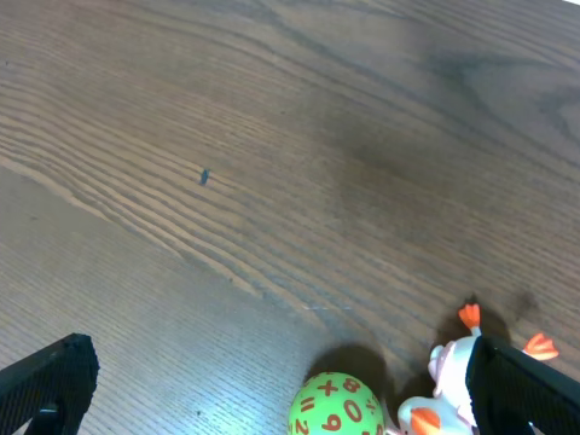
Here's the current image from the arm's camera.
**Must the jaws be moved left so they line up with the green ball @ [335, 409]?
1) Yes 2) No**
2)

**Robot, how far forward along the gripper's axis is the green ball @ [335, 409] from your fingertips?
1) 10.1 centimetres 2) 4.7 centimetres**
1)

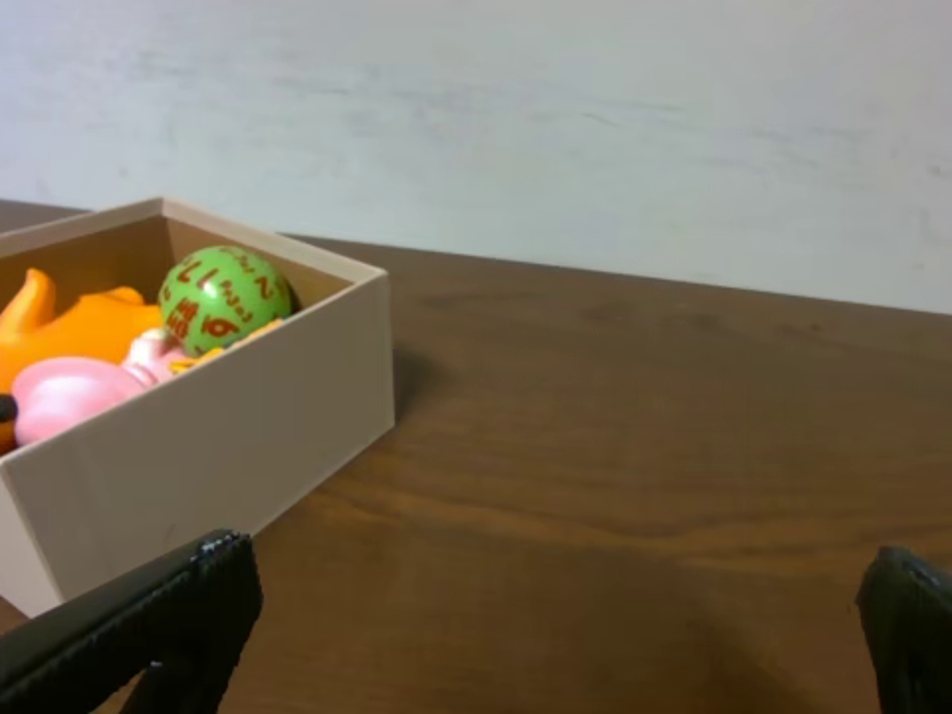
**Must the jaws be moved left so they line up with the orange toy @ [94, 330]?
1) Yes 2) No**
1)

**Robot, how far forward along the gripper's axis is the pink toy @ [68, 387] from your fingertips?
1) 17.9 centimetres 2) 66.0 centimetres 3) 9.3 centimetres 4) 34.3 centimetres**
1)

